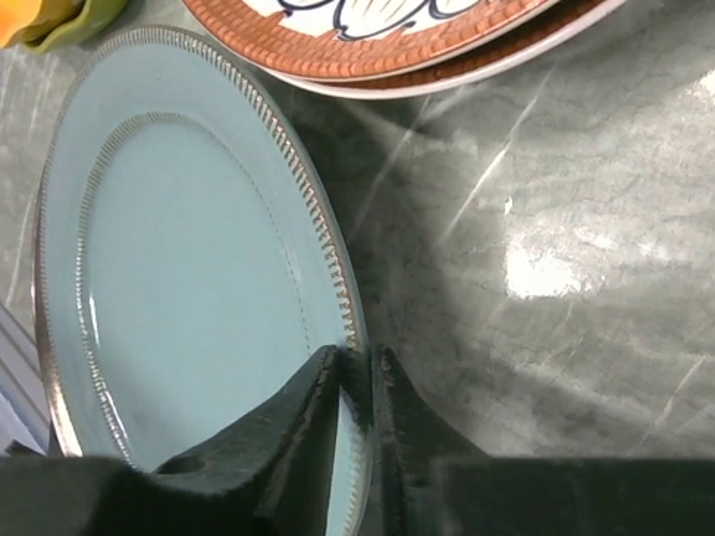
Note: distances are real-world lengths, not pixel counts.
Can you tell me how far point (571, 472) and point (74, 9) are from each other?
29.2 centimetres

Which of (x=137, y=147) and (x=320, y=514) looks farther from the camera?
(x=137, y=147)

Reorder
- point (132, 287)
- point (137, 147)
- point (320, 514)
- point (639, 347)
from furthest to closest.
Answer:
point (132, 287) > point (137, 147) > point (639, 347) > point (320, 514)

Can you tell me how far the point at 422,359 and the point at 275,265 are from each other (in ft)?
0.189

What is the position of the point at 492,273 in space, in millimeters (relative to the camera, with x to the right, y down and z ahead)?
(38, 2, 162)

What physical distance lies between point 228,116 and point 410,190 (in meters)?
0.060

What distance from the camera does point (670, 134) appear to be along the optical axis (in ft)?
0.424

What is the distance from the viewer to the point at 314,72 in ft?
0.452

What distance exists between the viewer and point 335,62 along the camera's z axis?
0.136m

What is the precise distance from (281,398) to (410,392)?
0.078ft

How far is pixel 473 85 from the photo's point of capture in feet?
0.528

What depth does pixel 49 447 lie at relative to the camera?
14.54 inches

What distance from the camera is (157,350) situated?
255mm

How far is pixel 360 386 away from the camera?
0.148m

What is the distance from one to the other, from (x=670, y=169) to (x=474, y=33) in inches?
2.28

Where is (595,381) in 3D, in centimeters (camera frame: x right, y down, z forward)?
(6.1, 2.9, 14.5)

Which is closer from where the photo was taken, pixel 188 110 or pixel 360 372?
pixel 360 372

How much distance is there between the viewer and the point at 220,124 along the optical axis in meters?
0.184

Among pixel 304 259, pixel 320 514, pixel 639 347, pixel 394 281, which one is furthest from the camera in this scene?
pixel 394 281

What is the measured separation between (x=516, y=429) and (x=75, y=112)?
219 millimetres

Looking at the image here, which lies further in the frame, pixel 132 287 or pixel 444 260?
pixel 132 287

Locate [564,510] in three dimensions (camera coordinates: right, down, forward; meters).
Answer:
(0.012, 0.014, 0.031)

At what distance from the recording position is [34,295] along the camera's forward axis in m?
0.298
